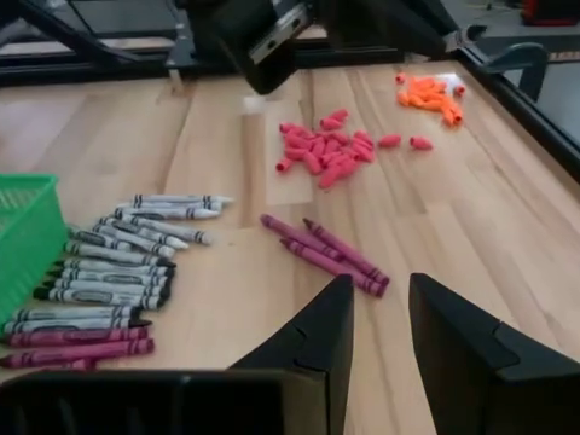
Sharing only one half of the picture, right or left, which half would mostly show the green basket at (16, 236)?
left
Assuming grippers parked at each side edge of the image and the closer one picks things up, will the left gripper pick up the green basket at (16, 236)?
yes
